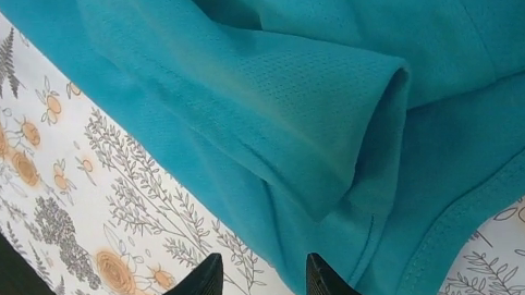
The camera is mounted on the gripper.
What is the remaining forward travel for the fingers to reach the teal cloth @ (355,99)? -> 2.2 centimetres
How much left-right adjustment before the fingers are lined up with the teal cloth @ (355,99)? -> right: 2.7 centimetres
